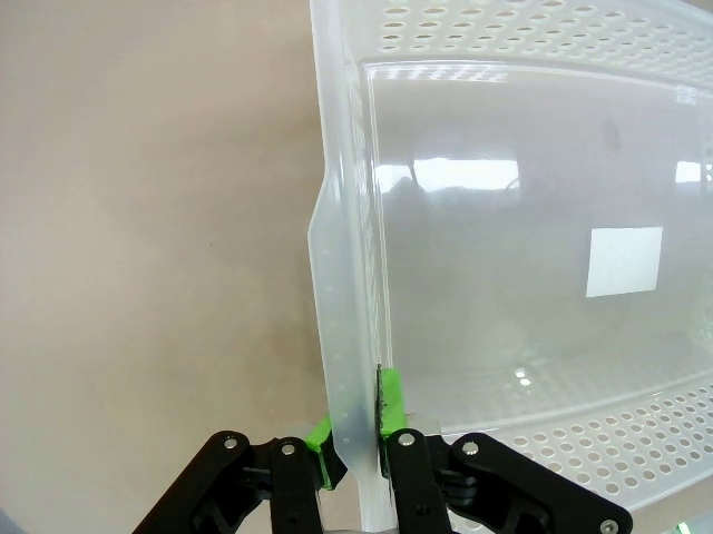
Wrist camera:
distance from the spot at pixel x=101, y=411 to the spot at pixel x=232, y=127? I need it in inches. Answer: 7.8 inches
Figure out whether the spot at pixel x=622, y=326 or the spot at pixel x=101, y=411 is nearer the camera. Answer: the spot at pixel x=622, y=326
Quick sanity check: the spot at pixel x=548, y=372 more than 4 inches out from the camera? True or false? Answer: true
